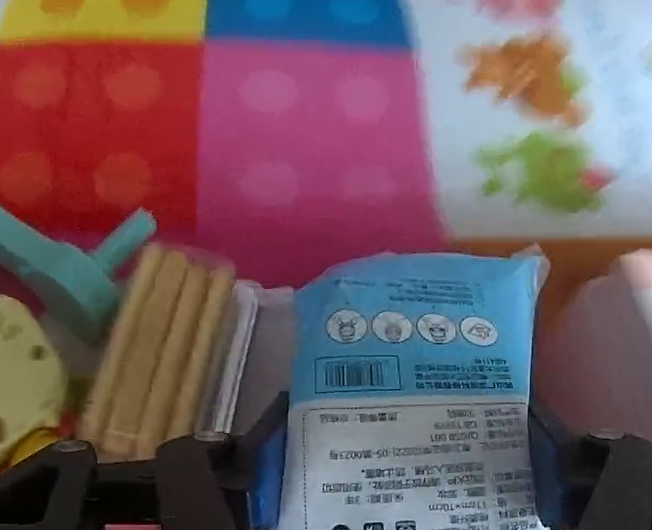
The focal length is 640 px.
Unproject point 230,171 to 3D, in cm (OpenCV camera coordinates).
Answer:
(-3.7, -3.5, 24.3)

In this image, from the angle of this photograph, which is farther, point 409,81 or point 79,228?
point 409,81

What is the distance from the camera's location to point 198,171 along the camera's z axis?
240mm

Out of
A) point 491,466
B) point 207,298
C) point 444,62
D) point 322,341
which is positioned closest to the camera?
point 491,466

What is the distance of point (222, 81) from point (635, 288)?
0.596 feet

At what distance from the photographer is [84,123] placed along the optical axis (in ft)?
0.783

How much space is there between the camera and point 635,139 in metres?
0.302

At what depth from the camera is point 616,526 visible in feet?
0.225

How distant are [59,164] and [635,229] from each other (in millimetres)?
255

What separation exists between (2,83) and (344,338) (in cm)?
19.5

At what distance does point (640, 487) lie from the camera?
0.077 metres

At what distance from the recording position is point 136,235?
0.200 metres

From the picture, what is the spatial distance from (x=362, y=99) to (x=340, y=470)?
0.188m

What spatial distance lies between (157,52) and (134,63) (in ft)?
0.038

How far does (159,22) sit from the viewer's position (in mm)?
267

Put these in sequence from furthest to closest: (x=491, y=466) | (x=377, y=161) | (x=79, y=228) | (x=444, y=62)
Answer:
(x=444, y=62), (x=377, y=161), (x=79, y=228), (x=491, y=466)

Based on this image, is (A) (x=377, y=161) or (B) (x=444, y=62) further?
(B) (x=444, y=62)

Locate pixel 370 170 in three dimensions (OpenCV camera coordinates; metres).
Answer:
(0.018, -0.039, 0.259)

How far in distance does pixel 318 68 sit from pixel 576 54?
14.5cm

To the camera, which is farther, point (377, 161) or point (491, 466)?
point (377, 161)

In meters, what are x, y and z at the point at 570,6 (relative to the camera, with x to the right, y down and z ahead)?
(0.139, -0.150, 0.331)

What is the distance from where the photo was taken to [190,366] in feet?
0.564

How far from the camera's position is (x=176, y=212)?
0.757ft
